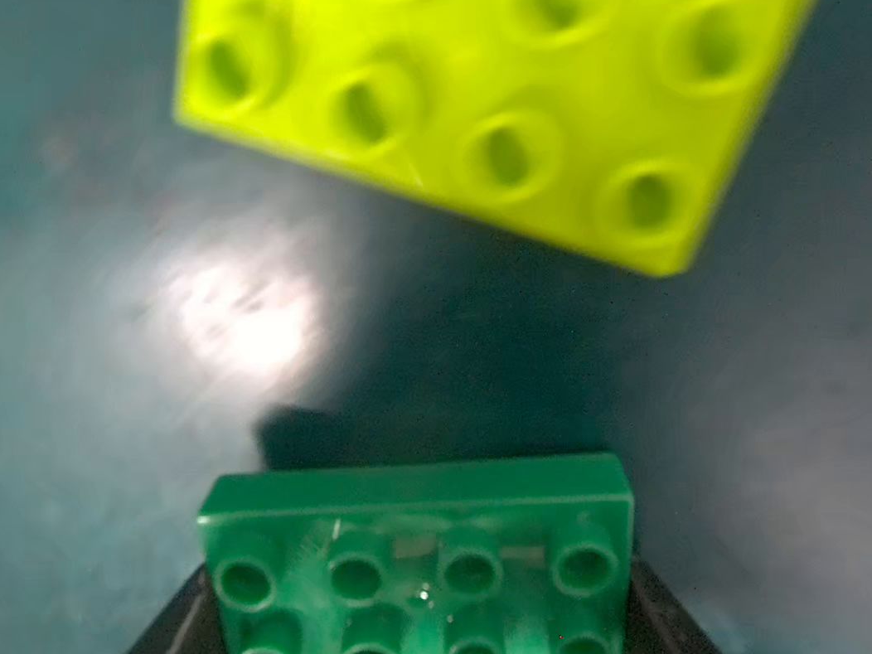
Question: In end-effector terms, how much left/right and up/down until the tool tip points at the lime brick at pixel 448,35?
Answer: Right by 0.4 cm; up by 8.3 cm

